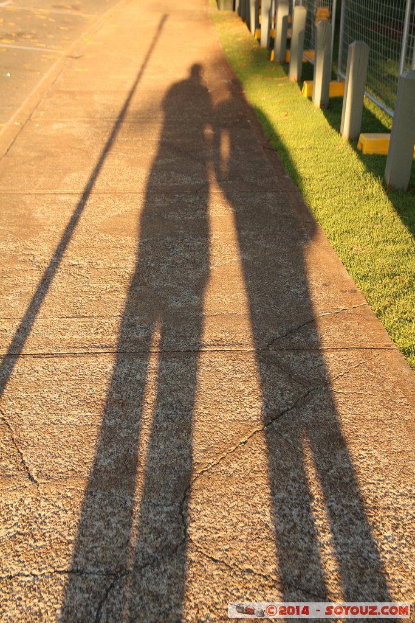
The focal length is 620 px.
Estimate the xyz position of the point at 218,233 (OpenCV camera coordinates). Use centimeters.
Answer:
(9, -64, 508)

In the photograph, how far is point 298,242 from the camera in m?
4.93

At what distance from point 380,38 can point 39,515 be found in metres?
8.71

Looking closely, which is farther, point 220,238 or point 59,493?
point 220,238

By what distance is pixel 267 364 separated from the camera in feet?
11.3

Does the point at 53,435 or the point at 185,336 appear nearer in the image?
the point at 53,435

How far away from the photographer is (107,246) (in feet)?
16.0

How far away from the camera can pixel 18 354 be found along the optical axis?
356cm

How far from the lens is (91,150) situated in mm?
7203

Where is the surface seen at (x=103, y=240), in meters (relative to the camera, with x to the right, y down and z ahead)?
(-0.84, -0.58, 4.99)

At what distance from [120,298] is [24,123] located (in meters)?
5.15

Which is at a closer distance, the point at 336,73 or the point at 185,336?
the point at 185,336

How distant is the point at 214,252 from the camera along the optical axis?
15.7ft

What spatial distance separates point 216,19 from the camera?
1833 cm

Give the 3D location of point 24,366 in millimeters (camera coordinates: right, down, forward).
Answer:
(-1024, 308, 3449)

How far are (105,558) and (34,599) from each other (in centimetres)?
28

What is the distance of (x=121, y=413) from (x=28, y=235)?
2532 millimetres

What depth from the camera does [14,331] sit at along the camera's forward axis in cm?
379

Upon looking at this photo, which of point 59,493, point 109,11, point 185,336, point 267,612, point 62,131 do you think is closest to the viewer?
point 267,612

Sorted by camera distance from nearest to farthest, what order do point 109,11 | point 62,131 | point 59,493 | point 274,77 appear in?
point 59,493 → point 62,131 → point 274,77 → point 109,11

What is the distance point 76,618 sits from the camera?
7.00 feet

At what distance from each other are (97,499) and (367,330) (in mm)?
1949

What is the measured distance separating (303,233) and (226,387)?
2.20 metres
